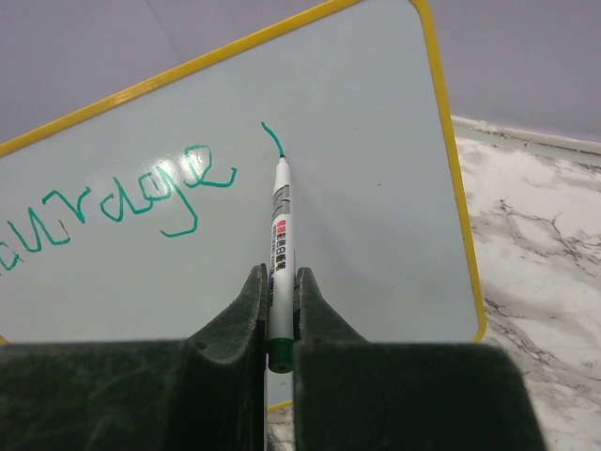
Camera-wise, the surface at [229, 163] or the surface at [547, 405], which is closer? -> The surface at [229, 163]
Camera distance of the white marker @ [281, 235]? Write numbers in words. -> Six inches
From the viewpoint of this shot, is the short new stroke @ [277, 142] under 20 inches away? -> Yes
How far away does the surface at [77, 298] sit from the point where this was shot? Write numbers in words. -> Ten inches
